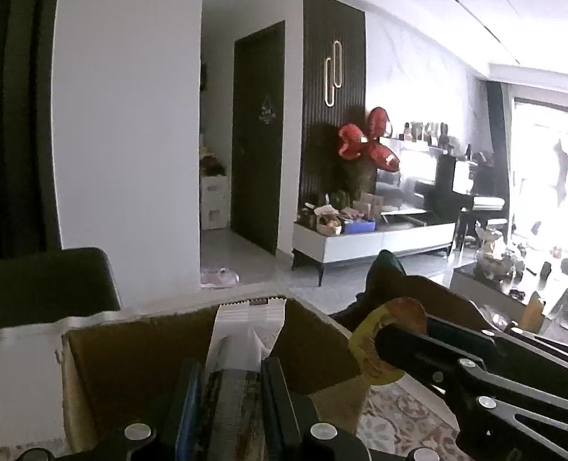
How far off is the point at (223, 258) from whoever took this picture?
290.6 cm
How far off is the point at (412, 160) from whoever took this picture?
325.8 cm
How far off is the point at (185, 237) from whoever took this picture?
143.8 cm
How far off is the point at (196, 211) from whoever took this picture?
143.5 cm
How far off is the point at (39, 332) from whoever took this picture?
45.4 cm
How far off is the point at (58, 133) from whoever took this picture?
101.5 cm
